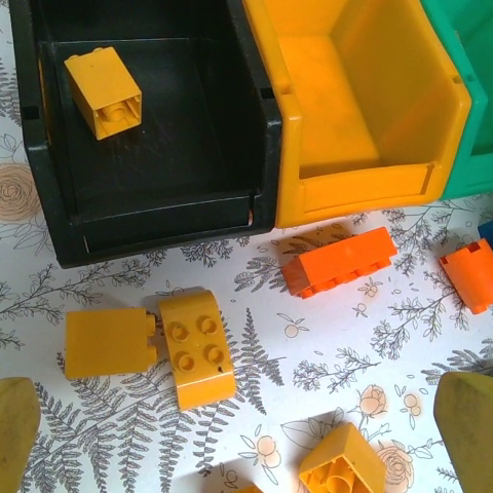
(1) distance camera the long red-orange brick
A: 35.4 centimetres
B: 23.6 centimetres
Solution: B
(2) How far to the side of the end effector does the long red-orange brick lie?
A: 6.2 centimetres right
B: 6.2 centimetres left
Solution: A
